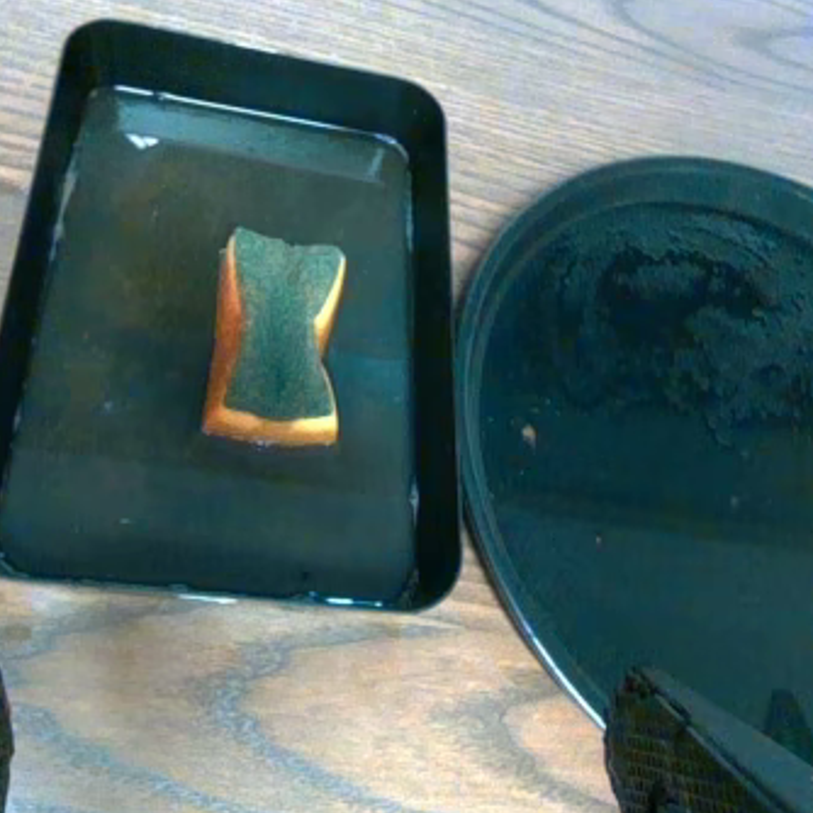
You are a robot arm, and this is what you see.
### How far is the smaller rectangular black tray near 210,135 displaced sideways from the gripper fingers?
a. 5.1 centimeters to the left b. 5.1 centimeters to the right
a

### How far does the hand have to reach forward to get level with the smaller rectangular black tray near 210,135?
a. 35.5 centimeters b. 105.0 centimeters c. 61.1 centimeters
a

### Q: Based on the wrist camera image, which vertical direction must the end effector shift to point directly at the smaller rectangular black tray near 210,135?
a. up b. down
a

